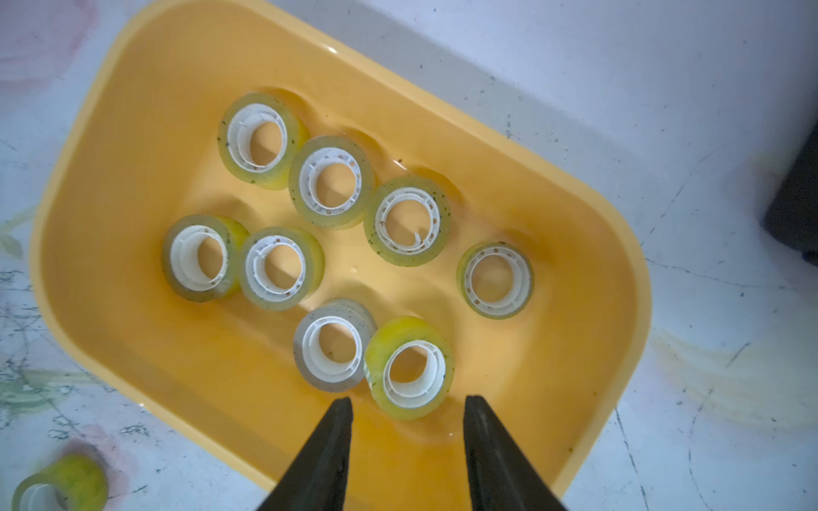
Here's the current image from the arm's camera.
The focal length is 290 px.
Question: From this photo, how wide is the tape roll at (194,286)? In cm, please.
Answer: 4.8 cm

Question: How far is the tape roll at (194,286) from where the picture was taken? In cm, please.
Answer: 17.0 cm

